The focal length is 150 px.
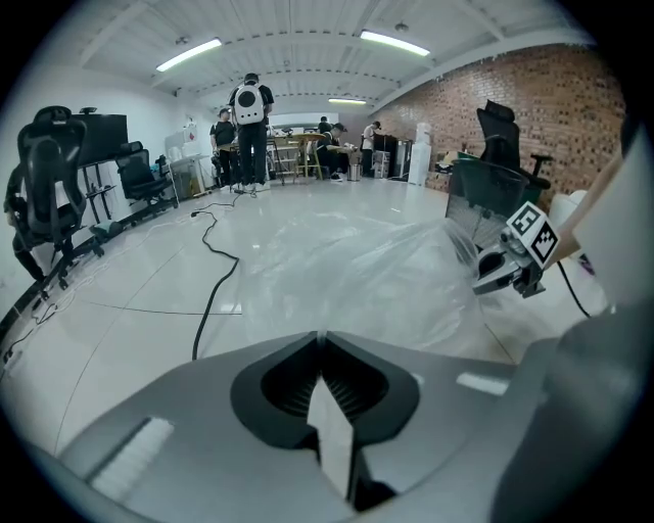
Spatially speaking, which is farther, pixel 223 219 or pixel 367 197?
pixel 367 197

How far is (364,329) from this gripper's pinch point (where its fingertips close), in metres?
0.132

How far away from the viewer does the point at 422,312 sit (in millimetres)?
230

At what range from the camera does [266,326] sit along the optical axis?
230mm

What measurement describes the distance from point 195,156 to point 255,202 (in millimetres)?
2333

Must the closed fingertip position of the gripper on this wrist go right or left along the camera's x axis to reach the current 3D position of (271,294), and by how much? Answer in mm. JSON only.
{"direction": "left", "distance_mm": 107}

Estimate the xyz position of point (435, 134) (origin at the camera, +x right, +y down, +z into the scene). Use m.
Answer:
(2.293, -2.528, 2.168)

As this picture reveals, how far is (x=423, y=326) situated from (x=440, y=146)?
146.57 inches

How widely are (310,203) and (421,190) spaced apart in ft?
6.060

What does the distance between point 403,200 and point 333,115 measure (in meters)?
6.024

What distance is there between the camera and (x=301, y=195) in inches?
50.91

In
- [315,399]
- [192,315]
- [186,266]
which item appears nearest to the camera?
[315,399]

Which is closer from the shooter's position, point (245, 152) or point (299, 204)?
point (299, 204)

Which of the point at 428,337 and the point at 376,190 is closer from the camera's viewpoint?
the point at 428,337

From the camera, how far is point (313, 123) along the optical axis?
13.734 feet

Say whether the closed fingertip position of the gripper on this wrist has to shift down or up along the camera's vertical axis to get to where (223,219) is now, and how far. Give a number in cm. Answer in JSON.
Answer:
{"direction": "up", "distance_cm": 29.1}

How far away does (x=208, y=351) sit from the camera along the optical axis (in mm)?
177

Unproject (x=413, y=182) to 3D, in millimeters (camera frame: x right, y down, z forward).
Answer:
(1922, -1627, 2772)

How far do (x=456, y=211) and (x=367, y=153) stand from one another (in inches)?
166.33

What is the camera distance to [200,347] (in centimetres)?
18.1

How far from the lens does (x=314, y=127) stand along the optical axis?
433.6cm

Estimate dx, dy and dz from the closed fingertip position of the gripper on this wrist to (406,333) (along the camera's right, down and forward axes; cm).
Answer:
(11.8, 5.8, 9.1)

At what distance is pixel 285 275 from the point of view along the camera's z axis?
13.21 inches

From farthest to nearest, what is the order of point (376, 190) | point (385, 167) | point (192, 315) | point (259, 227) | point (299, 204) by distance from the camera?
1. point (385, 167)
2. point (376, 190)
3. point (299, 204)
4. point (259, 227)
5. point (192, 315)

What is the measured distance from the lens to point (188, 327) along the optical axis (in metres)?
0.215

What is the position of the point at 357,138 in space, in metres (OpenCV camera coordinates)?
(1.348, -4.644, 4.942)

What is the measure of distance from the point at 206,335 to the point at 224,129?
3705 millimetres
